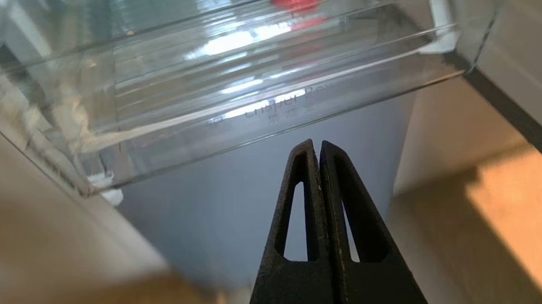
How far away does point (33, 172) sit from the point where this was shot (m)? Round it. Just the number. 0.66
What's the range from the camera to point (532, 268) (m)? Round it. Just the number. 1.03
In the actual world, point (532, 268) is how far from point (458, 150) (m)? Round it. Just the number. 0.41
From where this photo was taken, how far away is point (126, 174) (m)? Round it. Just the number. 0.37
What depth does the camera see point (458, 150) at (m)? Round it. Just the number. 1.08
